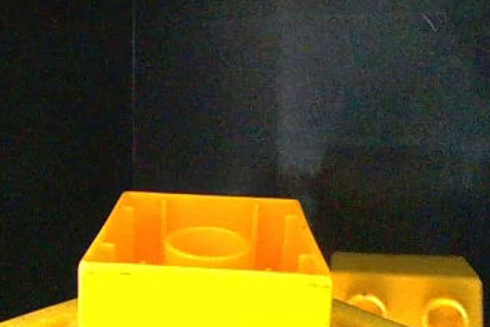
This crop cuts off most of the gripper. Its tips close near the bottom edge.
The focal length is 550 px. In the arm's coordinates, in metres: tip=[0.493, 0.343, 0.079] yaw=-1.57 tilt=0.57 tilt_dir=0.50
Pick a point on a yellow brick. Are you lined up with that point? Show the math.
Yellow brick: at (202, 313)
Spot straight below the gripper: (199, 325)
Error right in the image ~ 0.008 m
Error up in the image ~ 0.009 m
Image right, in the arm's axes = (cos(yaw), sin(yaw)) = (cos(-1.57), sin(-1.57)) = (0.001, -1.000)
Image up, in the arm's axes = (-sin(yaw), cos(yaw)) = (1.000, 0.001)
Move = error right * image right + error up * image up = 0.008 * (0.001, -1.000) + 0.009 * (1.000, 0.001) = (0.009, -0.008) m
Target = tip + move = (0.493, 0.343) + (0.009, -0.008) = (0.502, 0.335) m
Distance to move = sqrt(0.009**2 + (-0.008)**2) = 0.012 m
Lined up (within 0.02 m)? 0.012 < 0.02, so yes
